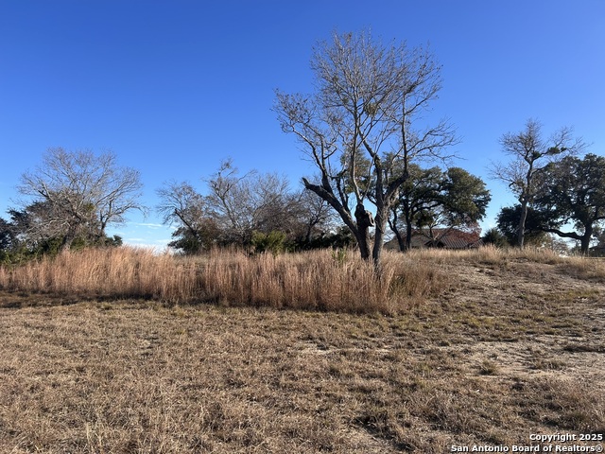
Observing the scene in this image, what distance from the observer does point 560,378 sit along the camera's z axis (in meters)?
3.68

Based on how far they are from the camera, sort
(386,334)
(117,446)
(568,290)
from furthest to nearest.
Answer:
(568,290) → (386,334) → (117,446)

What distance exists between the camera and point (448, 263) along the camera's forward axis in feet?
41.7

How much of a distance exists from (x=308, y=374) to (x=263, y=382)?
1.67ft

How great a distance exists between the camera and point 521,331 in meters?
5.87

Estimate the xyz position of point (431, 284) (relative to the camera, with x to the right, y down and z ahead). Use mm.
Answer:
(3382, 1499, 9453)

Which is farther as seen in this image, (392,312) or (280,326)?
(392,312)

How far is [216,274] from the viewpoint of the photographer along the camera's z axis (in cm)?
877

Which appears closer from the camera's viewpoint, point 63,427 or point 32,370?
point 63,427

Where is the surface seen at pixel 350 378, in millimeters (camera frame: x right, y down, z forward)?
(484, 1540, 3660)

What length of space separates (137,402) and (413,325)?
4.59m

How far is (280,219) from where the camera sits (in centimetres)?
3019

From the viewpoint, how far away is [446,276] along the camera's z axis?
10266 millimetres

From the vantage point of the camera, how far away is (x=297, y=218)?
31.0 m

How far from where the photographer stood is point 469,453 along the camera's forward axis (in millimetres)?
2291

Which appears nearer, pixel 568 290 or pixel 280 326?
pixel 280 326

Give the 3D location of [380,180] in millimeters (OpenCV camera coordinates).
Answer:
(2429, -1457, 11234)

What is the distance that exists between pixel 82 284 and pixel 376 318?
7.83 m

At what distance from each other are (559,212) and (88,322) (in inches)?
1421

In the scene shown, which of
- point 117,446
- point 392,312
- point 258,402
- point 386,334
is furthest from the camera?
point 392,312

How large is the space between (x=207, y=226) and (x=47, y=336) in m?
24.7

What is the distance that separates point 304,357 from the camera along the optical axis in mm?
4426

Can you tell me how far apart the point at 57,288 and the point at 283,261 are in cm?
610
